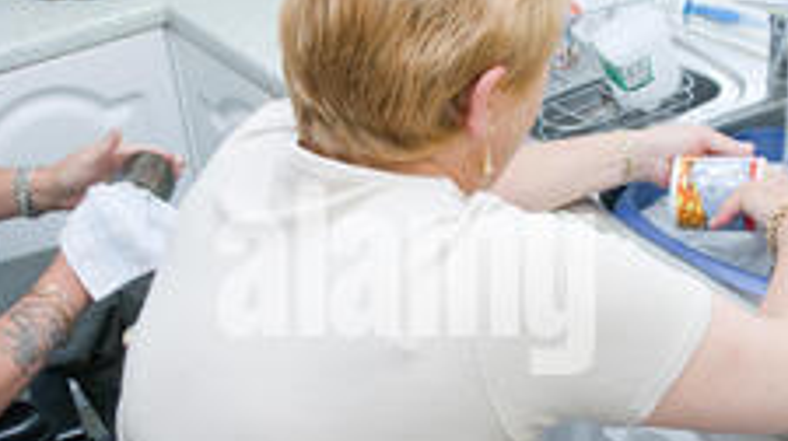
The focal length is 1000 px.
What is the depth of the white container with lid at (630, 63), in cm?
127.1
